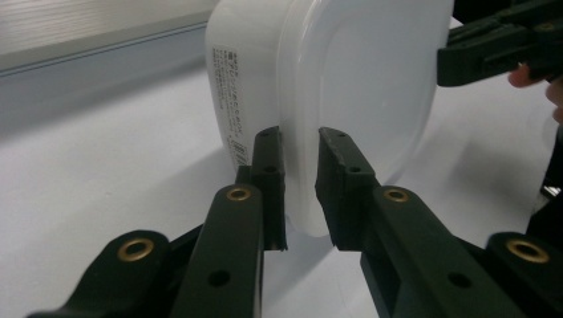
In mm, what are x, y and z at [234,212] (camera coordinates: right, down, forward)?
(-11, 12, 66)

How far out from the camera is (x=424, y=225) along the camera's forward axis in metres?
0.063

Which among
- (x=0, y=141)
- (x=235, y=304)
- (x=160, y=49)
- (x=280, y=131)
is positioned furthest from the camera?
(x=160, y=49)

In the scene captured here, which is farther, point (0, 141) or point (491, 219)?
point (491, 219)

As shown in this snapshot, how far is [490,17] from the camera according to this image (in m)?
0.166

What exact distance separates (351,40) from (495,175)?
23.2 centimetres

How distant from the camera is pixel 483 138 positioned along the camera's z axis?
0.289 metres

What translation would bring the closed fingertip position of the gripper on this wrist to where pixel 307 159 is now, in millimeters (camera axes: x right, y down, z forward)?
(0, -2, 0)

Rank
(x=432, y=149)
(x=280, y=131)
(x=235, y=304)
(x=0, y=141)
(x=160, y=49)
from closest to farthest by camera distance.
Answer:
(x=235, y=304)
(x=280, y=131)
(x=0, y=141)
(x=160, y=49)
(x=432, y=149)

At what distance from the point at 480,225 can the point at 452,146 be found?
0.077 m

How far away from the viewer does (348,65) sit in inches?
4.81

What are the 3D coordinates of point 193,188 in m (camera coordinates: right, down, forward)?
(-0.051, 0.017, 0.165)

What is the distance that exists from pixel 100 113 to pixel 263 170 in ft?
0.468

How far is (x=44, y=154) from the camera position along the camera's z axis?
5.92 inches

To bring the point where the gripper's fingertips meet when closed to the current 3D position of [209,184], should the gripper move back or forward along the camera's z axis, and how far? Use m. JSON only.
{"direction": "forward", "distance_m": 0.058}

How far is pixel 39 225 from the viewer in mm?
132

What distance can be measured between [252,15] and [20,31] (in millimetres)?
155

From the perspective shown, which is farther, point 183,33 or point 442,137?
point 442,137

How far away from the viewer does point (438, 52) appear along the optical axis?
0.161m

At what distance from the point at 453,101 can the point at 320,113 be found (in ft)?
0.842

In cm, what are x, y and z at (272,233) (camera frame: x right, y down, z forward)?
(-0.3, 2.1, 8.2)

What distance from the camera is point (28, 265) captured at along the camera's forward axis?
0.405 feet

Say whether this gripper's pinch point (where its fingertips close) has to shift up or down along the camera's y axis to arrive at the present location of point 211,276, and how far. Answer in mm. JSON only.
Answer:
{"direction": "down", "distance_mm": 19}

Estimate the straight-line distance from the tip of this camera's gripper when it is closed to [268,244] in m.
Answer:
0.039

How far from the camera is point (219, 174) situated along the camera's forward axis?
0.577 feet

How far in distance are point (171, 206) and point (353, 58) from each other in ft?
0.388

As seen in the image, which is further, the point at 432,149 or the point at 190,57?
the point at 432,149
